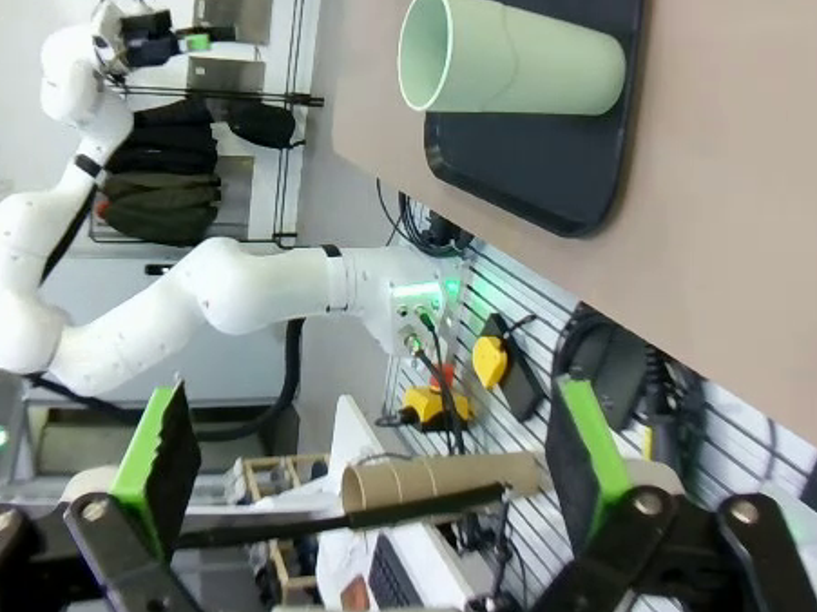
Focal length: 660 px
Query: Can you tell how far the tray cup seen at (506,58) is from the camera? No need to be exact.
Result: 17in.
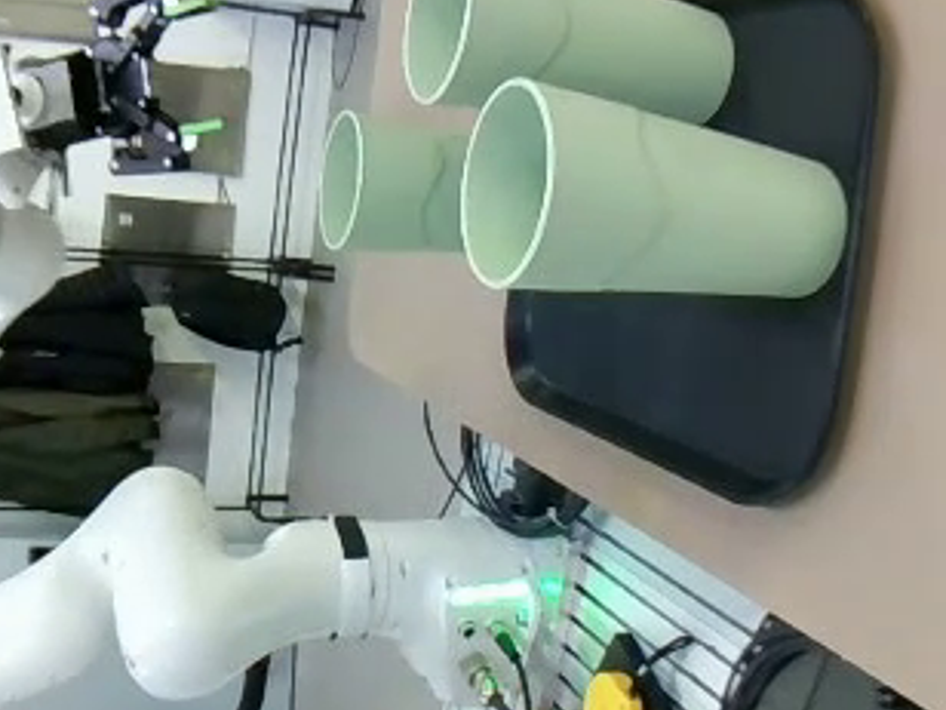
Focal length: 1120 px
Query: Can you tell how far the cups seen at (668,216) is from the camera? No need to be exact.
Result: 17in.
